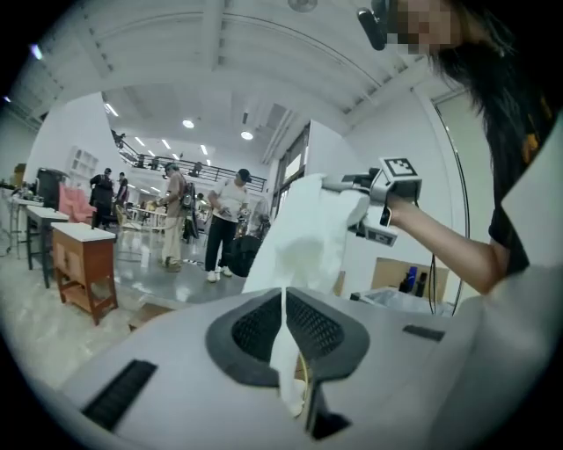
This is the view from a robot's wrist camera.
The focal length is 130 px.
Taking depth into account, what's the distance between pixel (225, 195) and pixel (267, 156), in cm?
537.8
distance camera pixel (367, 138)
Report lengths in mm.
1284
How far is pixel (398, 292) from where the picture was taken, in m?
0.664
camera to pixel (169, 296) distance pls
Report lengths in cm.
96.9
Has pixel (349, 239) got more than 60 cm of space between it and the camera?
yes
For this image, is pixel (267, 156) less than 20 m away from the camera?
yes
